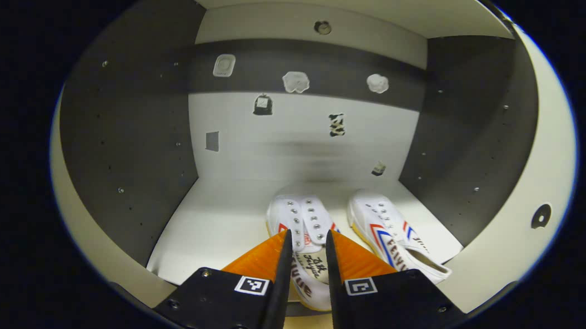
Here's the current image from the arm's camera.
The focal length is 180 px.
Q: Tell me the distance from the camera to the spot at (404,130).
1) 102.0 centimeters
2) 34.4 centimeters
3) 49.5 centimeters
4) 71.0 centimeters
A: 2
Q: What is the true 3D distance from the spot at (404,130) to the spot at (255,197)?
1) 36.6 centimeters
2) 78.2 centimeters
A: 1
Q: What's the camera's distance to the spot at (272,74)?
1) 17.1 centimeters
2) 28.1 centimeters
A: 2
